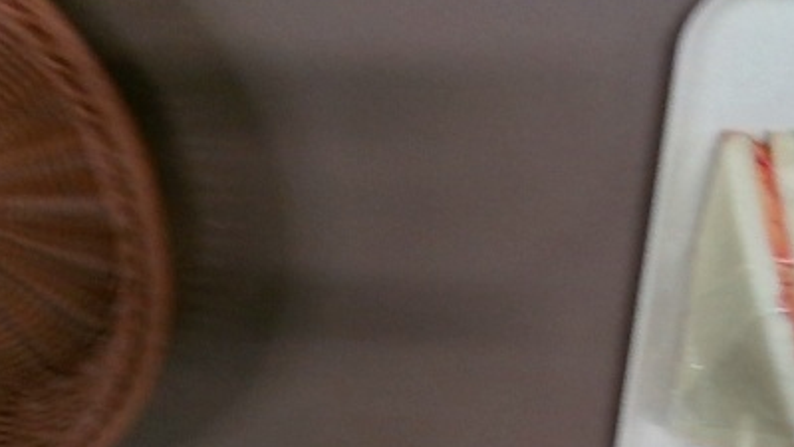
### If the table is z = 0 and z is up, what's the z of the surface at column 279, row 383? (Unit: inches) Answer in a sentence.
It's 0.0 inches up.

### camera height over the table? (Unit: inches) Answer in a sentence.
The camera is at 13.4 inches.

